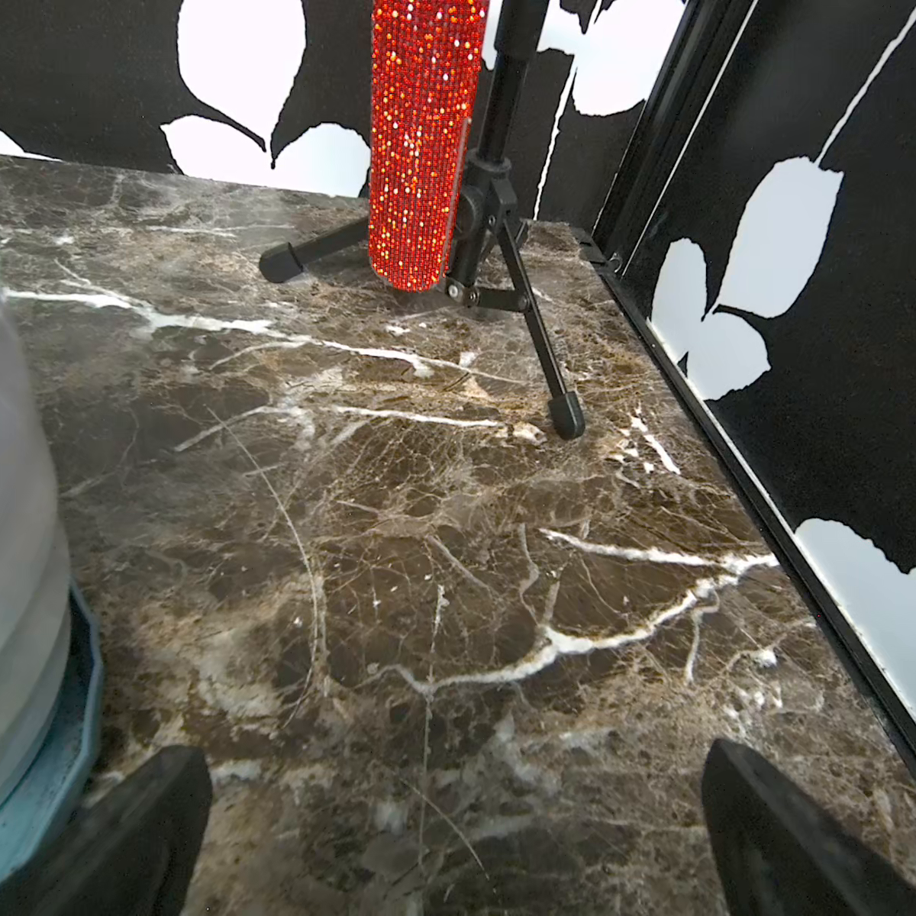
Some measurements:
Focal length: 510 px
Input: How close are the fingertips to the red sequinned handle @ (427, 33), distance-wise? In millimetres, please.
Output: 194 millimetres
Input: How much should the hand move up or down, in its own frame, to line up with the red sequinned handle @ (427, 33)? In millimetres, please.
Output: Up 131 millimetres
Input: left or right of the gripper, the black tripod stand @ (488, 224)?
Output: Right
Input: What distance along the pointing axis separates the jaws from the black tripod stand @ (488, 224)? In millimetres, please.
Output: 221 millimetres
